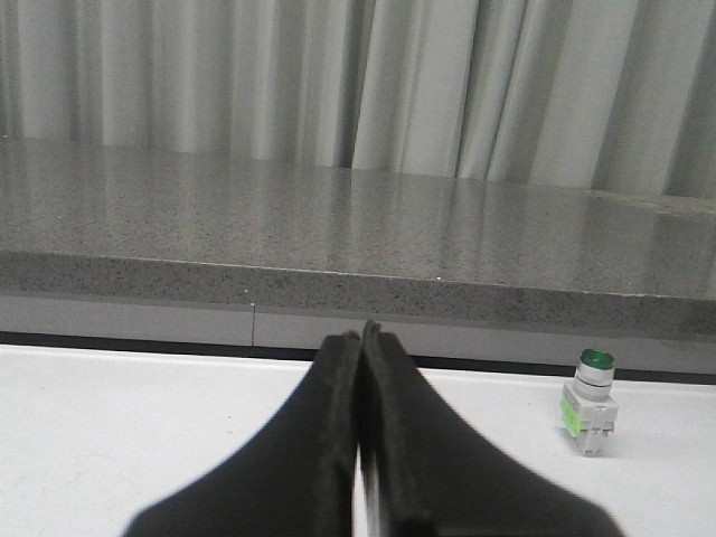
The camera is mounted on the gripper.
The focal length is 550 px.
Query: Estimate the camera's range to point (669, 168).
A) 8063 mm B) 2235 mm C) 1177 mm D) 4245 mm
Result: C
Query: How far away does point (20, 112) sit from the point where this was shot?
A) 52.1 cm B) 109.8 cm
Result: B
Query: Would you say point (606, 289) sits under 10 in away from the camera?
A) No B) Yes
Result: A
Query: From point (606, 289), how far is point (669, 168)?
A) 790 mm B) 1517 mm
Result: A
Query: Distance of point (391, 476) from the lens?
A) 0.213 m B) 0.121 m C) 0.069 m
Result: C
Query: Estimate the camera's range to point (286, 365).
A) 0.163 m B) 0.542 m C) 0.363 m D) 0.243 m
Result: B
